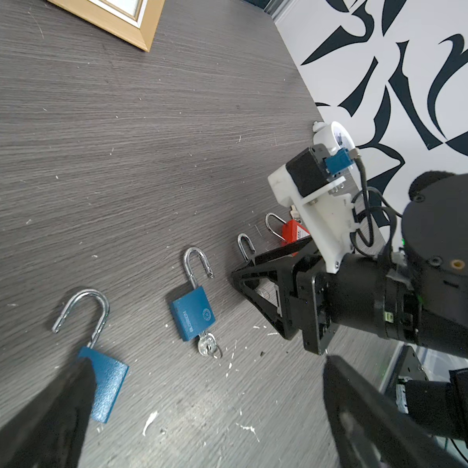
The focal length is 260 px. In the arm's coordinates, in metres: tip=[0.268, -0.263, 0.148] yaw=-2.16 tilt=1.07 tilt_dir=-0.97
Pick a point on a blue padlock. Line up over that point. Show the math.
Blue padlock: pixel (192, 312)
Spot straight below the gripper: (107, 375)
Offset right in the image ≈ 0.070 m
Offset up in the image ≈ 0.045 m
Image right, in the arm's axes = (cos(yaw), sin(yaw)) = (cos(-2.16), sin(-2.16)) = (-0.556, -0.831)
Image up, in the arm's axes = (-sin(yaw), cos(yaw)) = (0.831, -0.556)
Move = offset right × image right + offset up × image up = 0.070 × (-0.556, -0.831) + 0.045 × (0.831, -0.556) = (-0.002, -0.083) m
New position = tip + move = (0.268, -0.263) + (-0.002, -0.083) = (0.266, -0.346) m
Length of the move = √((-0.002)² + (-0.083)²) = 0.083 m
Lined up already (within 0.02 m)? 0.083 ≥ 0.02, so no
